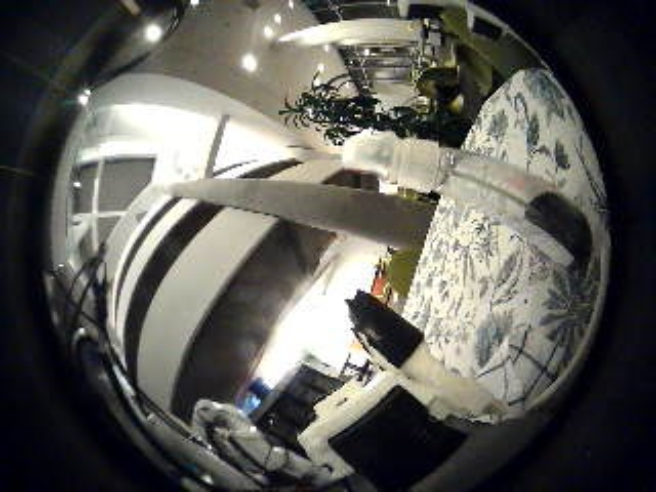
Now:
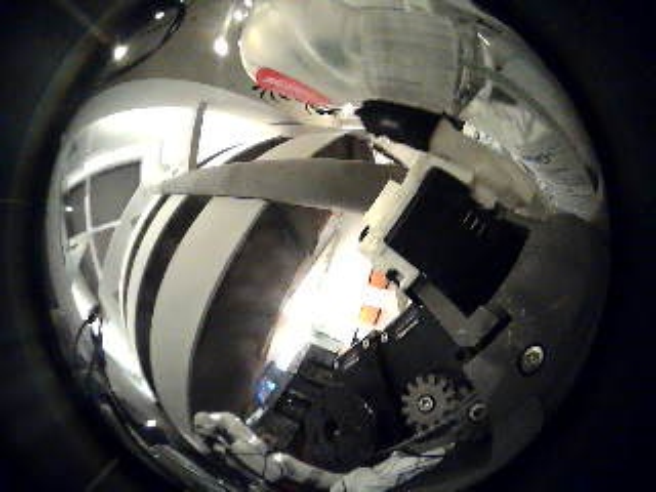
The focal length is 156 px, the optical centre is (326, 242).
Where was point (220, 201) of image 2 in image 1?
[232, 213]
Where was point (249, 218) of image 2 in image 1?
[259, 232]
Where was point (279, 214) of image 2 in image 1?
[288, 232]
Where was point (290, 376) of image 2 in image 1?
[277, 393]
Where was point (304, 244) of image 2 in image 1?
[306, 261]
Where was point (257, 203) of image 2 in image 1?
[268, 220]
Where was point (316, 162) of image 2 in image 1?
[330, 189]
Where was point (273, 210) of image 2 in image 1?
[283, 228]
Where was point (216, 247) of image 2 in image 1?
[224, 254]
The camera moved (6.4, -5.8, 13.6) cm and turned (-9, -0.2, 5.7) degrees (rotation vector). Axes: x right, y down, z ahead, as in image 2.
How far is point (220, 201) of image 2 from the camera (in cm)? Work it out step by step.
Same point in image 1: (232, 213)
Lens distortion: too large to triangulate
Depth ~ 231.9 cm
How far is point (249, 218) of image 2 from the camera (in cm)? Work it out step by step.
Same point in image 1: (259, 232)
Lens distortion: small
With the camera's turn undone = (259, 232) rotated by (9, 0.2, -5.7) degrees = (256, 214)
Parallax in x = 256 - 249 = 7 px, too small to triangulate
Depth ~ 196.5 cm
